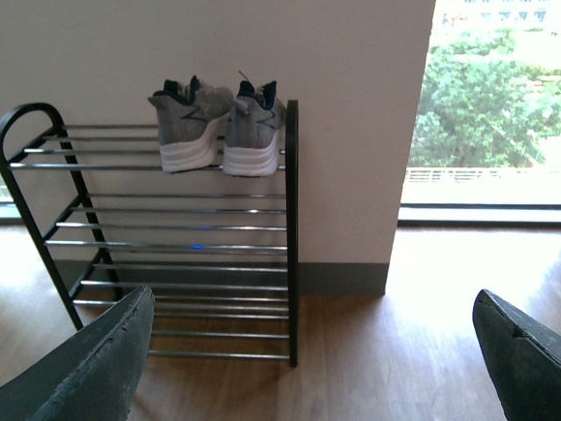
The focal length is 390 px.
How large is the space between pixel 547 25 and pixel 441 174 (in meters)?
0.493

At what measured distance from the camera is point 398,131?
0.704 meters

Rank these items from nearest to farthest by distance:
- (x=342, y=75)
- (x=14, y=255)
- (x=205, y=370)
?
(x=342, y=75) → (x=205, y=370) → (x=14, y=255)

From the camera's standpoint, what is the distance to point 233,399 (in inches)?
30.61

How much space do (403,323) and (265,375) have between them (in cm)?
36.0

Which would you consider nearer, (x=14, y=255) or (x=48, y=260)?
(x=48, y=260)

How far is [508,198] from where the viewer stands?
4.377 feet

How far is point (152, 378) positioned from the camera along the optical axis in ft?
2.684

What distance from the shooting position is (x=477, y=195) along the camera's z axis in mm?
1330

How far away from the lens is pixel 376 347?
2.869ft

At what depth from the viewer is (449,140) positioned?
122.0 cm

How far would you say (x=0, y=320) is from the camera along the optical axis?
3.136 feet

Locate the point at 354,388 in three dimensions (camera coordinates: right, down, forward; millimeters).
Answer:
(154, 371, 796)

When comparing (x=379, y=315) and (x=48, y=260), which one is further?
(x=379, y=315)

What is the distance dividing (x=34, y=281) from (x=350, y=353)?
88.3cm

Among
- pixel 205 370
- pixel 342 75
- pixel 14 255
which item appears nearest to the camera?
pixel 342 75

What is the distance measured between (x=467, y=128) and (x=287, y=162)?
0.891m

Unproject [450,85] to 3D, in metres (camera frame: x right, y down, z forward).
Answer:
(0.495, -0.364, 1.117)

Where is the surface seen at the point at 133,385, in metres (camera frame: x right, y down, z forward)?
(-0.034, 0.041, 0.089)

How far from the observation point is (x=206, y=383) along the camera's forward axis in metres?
0.806

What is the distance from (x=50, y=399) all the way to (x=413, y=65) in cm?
69.5

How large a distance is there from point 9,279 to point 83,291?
0.967ft

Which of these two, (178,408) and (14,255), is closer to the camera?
(178,408)
